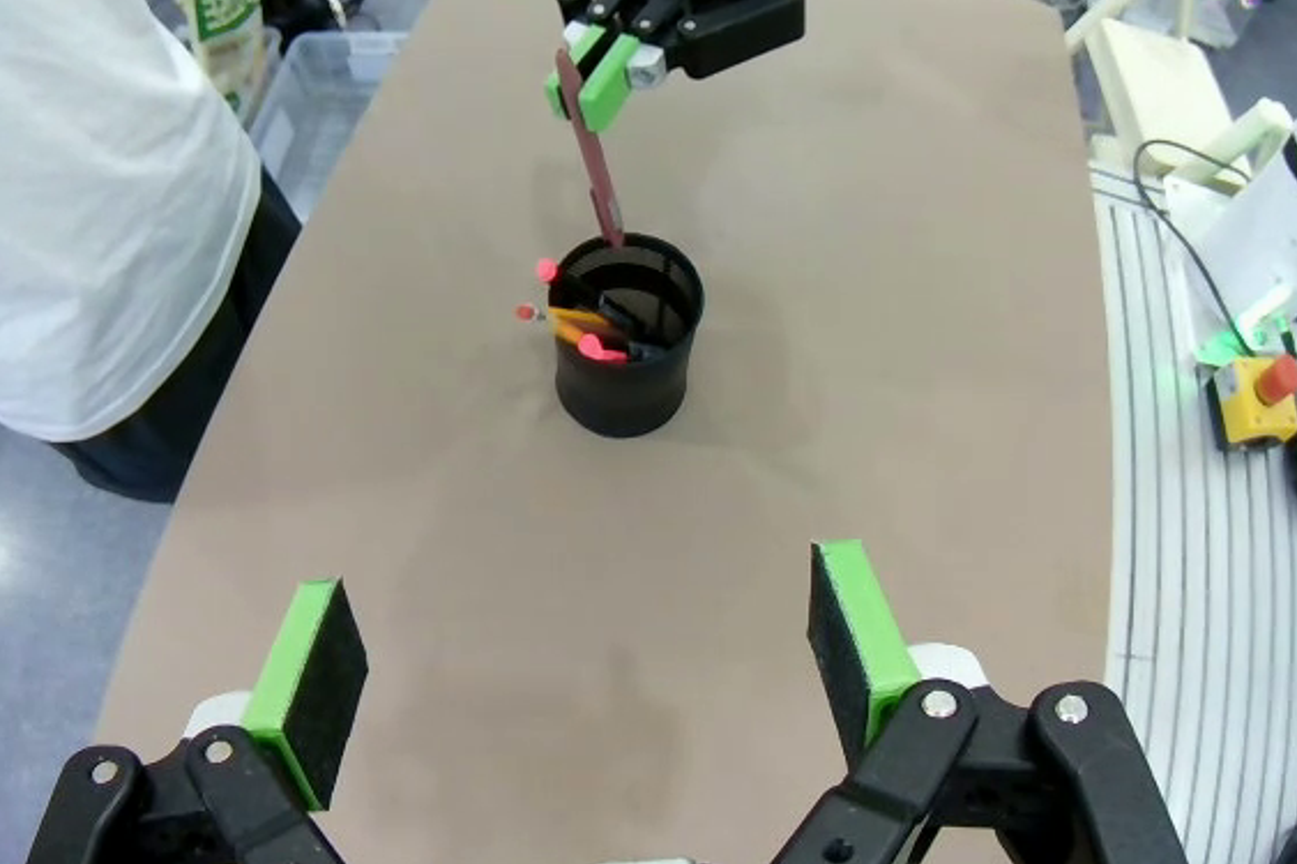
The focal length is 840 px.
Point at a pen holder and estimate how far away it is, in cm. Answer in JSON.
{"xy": [650, 291], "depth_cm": 48.8}
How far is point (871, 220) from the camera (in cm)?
58.2
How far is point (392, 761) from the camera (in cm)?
42.0
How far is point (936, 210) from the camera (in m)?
0.586
